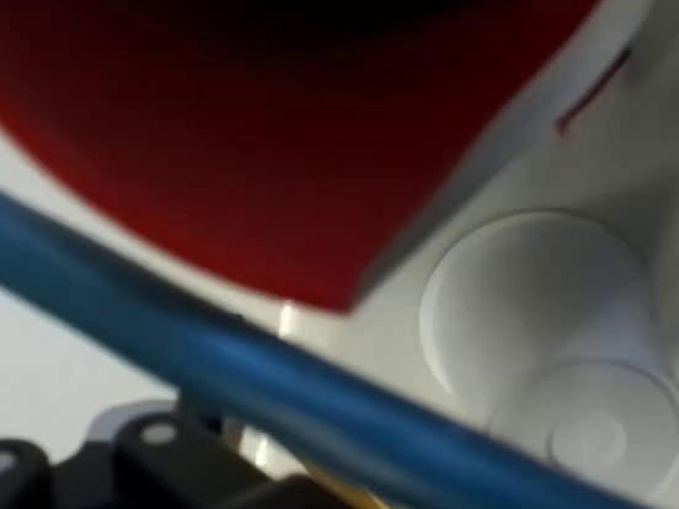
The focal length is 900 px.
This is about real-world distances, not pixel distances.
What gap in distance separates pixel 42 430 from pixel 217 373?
13.4 centimetres

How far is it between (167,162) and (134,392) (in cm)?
14.3

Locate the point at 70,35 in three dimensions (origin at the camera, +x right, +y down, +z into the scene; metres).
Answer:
(-0.023, -0.019, 0.077)

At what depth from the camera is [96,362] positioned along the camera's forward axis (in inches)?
8.09

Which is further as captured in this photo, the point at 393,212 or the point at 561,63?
the point at 561,63

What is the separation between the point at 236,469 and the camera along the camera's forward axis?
4.21 inches

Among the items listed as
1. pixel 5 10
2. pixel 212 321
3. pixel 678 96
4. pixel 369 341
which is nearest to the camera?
pixel 5 10

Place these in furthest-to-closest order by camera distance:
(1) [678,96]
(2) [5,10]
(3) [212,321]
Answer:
(1) [678,96] → (3) [212,321] → (2) [5,10]

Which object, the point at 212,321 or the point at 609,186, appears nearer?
the point at 212,321

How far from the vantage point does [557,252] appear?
198 mm

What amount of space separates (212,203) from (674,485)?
0.186 metres

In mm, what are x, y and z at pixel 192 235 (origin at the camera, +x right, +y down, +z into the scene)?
(-12, -2, 73)

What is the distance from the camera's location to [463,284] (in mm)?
200

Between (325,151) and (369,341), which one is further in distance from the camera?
(369,341)

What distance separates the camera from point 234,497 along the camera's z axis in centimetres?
9.6

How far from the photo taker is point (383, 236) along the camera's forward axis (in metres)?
0.080

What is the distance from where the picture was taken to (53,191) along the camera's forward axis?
18.8 cm

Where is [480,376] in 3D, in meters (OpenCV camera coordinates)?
(0.032, 0.028, 0.210)

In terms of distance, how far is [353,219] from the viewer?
80 millimetres

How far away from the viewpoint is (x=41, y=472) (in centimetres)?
10.6

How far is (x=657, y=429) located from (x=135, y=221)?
0.586 feet

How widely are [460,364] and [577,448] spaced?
3.7 centimetres
